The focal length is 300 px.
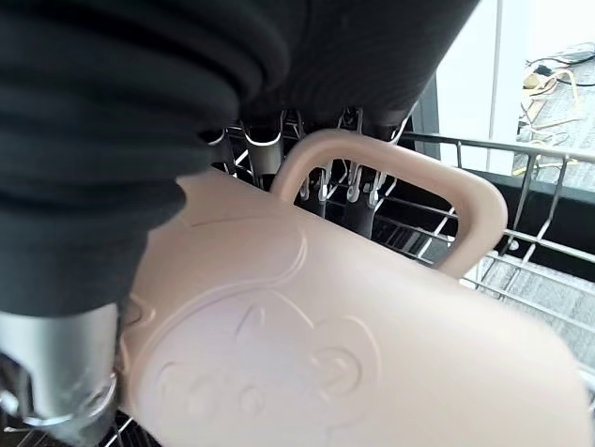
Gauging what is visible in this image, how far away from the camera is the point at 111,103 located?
4.1 cm

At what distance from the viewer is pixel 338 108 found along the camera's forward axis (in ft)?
0.25

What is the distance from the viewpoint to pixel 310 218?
0.10m

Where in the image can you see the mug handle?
[401, 186]

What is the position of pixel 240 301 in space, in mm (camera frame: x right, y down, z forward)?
(-16, 23, 83)

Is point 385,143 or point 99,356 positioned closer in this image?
point 99,356

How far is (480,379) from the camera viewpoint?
0.08 meters

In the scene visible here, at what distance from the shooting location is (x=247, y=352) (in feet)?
0.26

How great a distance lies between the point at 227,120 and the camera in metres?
0.06

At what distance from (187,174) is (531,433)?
0.10 metres

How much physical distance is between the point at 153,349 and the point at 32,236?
0.160 ft

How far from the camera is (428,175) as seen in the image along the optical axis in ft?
0.32

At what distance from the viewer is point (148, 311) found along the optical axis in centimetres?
8.3

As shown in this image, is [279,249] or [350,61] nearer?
[350,61]

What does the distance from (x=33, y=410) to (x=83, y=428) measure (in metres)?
0.01

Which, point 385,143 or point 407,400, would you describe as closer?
point 407,400

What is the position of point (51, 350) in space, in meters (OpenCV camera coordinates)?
(-0.052, 0.027, 0.059)

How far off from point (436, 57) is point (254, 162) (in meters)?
0.07
